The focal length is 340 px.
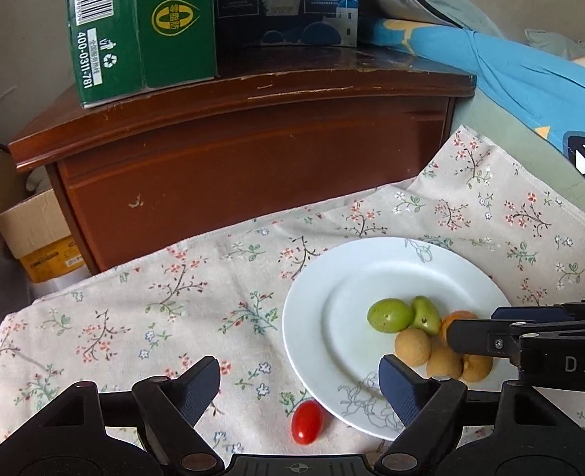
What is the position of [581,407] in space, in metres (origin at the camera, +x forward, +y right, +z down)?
(0.186, 0.248, 0.135)

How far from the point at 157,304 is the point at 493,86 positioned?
0.436 meters

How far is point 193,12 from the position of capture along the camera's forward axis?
21.3cm

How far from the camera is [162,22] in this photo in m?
0.209

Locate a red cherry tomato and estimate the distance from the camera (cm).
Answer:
[306, 421], 19.4 cm

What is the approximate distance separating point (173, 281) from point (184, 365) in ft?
0.302

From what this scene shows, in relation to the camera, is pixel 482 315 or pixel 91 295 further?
pixel 91 295

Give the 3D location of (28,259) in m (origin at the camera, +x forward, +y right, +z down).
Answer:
(0.393, -0.388, 0.018)

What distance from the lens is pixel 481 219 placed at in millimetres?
379

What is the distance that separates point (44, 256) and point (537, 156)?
0.650 meters

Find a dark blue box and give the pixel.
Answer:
(285, 3)

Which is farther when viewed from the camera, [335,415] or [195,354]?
[195,354]

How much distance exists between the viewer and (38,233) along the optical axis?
37.1 cm

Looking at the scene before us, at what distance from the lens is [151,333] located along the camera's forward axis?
0.873 feet

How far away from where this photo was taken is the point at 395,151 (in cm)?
39.3

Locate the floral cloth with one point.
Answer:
(161, 310)

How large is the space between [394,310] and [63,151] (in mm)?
293

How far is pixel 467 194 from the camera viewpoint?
0.397 m

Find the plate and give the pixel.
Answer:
(322,302)

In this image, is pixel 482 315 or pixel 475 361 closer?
pixel 475 361

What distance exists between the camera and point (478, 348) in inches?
6.09

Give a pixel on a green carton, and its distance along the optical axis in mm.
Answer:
(139, 26), 204 mm
